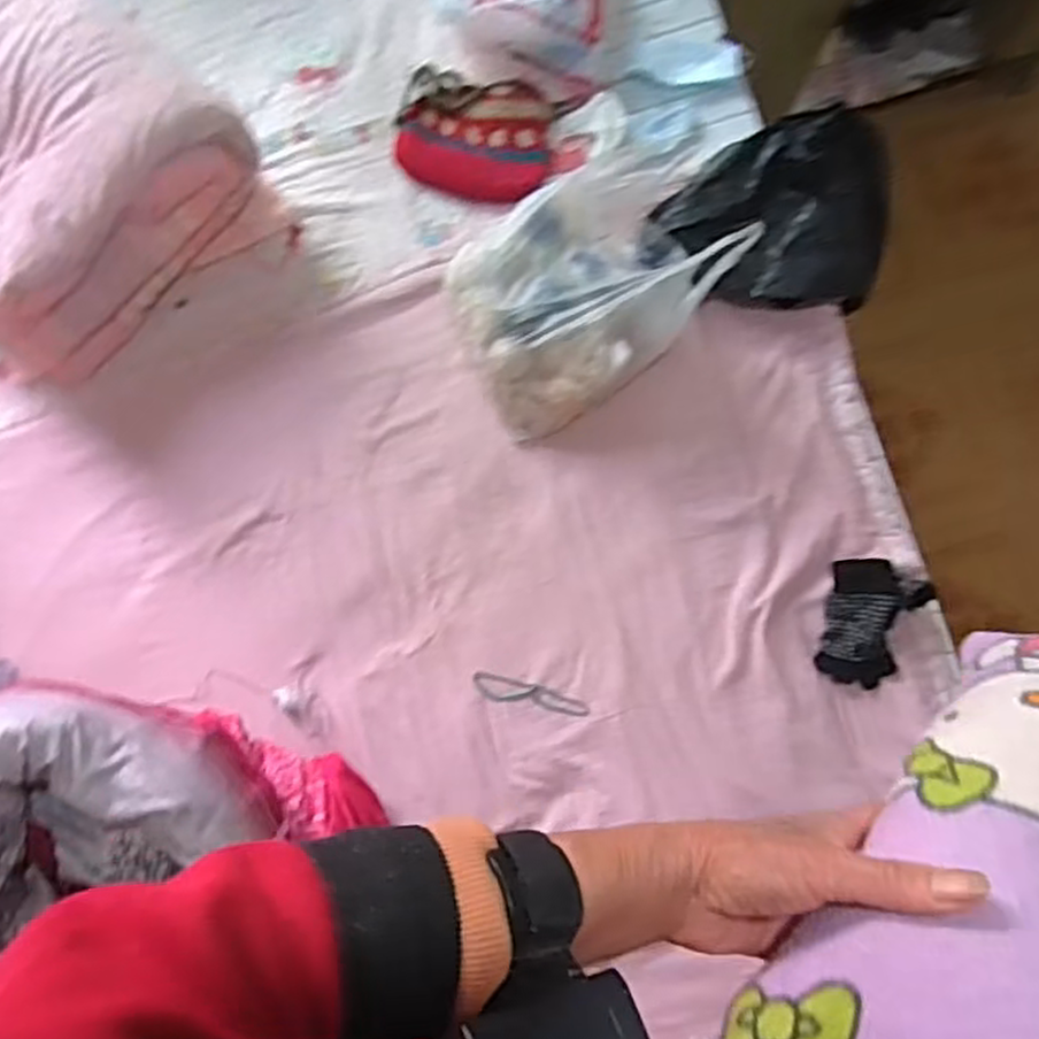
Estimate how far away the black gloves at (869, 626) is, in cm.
113.6
